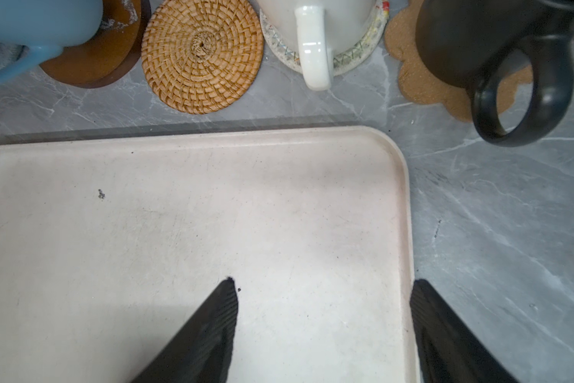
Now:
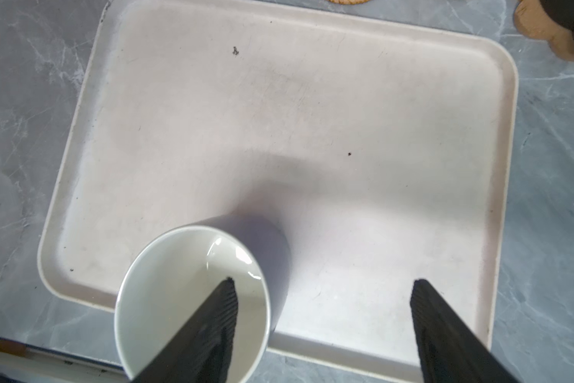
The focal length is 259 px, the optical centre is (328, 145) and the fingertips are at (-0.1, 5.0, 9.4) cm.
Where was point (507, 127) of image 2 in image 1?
[405, 226]
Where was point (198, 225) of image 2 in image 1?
out of view
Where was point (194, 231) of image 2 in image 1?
out of view
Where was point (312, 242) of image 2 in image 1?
out of view
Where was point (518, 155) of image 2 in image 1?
[431, 250]
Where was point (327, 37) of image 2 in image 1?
[194, 156]
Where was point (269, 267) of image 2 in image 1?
out of view
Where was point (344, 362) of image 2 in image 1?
out of view
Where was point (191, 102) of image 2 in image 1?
[64, 262]
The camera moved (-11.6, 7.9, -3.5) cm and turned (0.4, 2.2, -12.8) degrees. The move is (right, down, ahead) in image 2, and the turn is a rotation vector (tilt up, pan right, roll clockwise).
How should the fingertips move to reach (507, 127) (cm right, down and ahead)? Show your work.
Match in image 1: (405, 226)
Lens distortion: small
With the camera's turn undone = (405, 226) rotated by (-0.4, -2.2, 12.8) degrees = (375, 241)
Shift in x = 375 − 507 = -132 px
Pixels from centre = 375 − 328 = 47 px
Depth = (focal length × move right − pixels from centre × move ahead) ÷ shift = (259 × (-11.6) − 47 × (-3.5)) ÷ (-132) = (-3004.4 − (-164.5)) ÷ (-132) = -2839.9 ÷ (-132) = 21.5 cm
Right of the camera ≈ 15.0 cm
Down from the camera ≈ -1.4 cm
Offset = (right, down, depth) − fingertips = (15.0, -1.4, 21.5) − (-0.1, 5.0, 9.4) = (15.1, -6.4, 12.1) cm
Between the fingers? no
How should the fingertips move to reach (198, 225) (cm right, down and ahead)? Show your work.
Match in image 1: out of view, so can't triangulate
Depth by eye ≈ 14.3 cm
Right of the camera ≈ -7.2 cm
Down from the camera ≈ 4.2 cm
Offset = (right, down, depth) − fingertips = (-7.2, 4.2, 14.3) − (-0.1, 5.0, 9.4) = (-7.1, -0.8, 4.9) cm
Between the fingers? no
